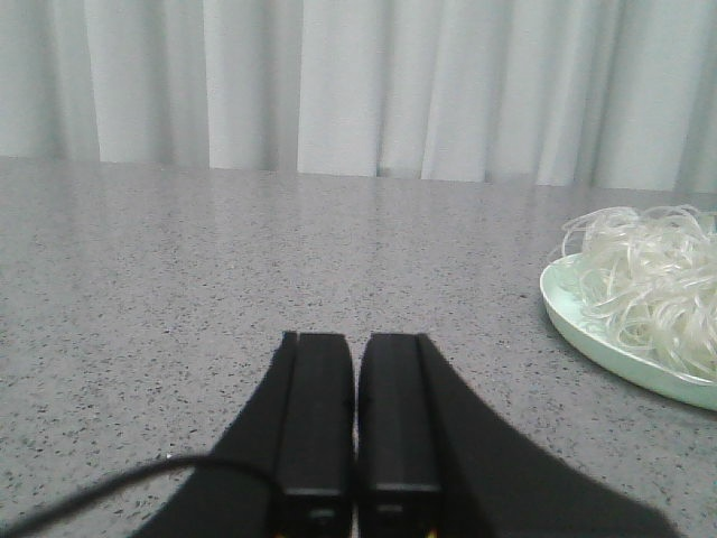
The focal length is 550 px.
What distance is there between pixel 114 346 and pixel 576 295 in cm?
28.5

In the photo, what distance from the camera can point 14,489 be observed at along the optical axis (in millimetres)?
209

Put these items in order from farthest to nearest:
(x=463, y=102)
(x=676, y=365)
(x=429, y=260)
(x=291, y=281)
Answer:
(x=463, y=102) > (x=429, y=260) > (x=291, y=281) > (x=676, y=365)

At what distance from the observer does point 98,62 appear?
2.261 feet

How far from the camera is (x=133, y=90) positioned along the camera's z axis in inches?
28.06

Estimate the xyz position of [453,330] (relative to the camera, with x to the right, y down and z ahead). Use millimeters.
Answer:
(57, 52, 336)

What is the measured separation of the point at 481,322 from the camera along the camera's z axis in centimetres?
34.6

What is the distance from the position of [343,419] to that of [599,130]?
71.7 centimetres

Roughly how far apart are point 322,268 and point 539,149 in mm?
405

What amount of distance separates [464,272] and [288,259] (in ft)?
0.451

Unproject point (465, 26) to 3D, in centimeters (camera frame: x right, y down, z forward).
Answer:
(12.2, -25.1, 63.8)

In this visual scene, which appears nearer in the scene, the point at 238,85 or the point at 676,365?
the point at 676,365

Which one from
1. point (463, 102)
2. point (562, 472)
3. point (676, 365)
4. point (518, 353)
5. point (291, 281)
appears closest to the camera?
point (562, 472)

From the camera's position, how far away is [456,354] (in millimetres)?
310

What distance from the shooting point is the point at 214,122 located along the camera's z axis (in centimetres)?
70.5

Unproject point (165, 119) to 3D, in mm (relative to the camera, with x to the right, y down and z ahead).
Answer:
(-261, -168, 743)

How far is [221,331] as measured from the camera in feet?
1.067

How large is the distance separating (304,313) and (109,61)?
1.695 feet

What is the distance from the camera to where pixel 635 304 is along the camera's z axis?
0.299m

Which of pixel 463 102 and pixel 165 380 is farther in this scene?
pixel 463 102

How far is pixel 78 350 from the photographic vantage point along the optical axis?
302 mm

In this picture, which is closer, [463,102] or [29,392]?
[29,392]

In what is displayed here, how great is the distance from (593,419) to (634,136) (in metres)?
0.531
